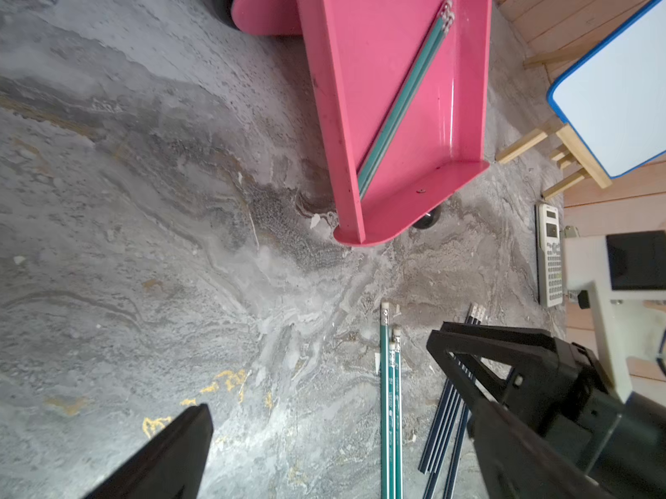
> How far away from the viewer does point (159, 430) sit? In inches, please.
6.1
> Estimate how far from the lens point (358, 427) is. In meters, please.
0.232
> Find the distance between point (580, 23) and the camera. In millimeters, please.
502
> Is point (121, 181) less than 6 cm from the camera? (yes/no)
no
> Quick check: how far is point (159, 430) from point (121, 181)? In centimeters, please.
12.8
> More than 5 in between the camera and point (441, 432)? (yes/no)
yes
